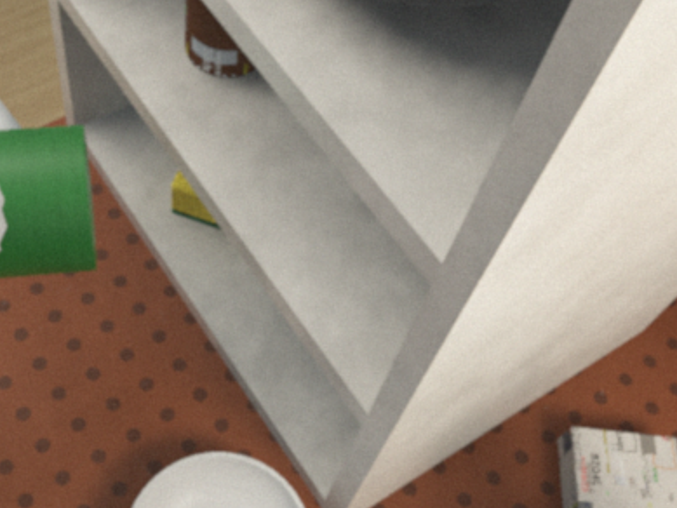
the point at column 672, row 345 or the box at pixel column 623, row 500 farther away = The point at column 672, row 345
distance from the box at pixel column 623, row 500 to the point at column 486, row 291 = 34.9 centimeters
camera range to the point at column 486, row 291 = 35.9 centimeters
camera proximity the point at column 613, row 187 vs the point at column 54, row 6 = The point at column 613, row 187
real distance the point at column 54, row 6 to the point at column 613, row 187 = 44.5 centimeters
sensor-to-point at column 453, row 291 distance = 36.0 centimeters
dist the point at column 672, row 345 to the point at column 164, row 308 = 39.7 centimeters
the point at column 164, row 308 depth estimate = 69.5 centimeters
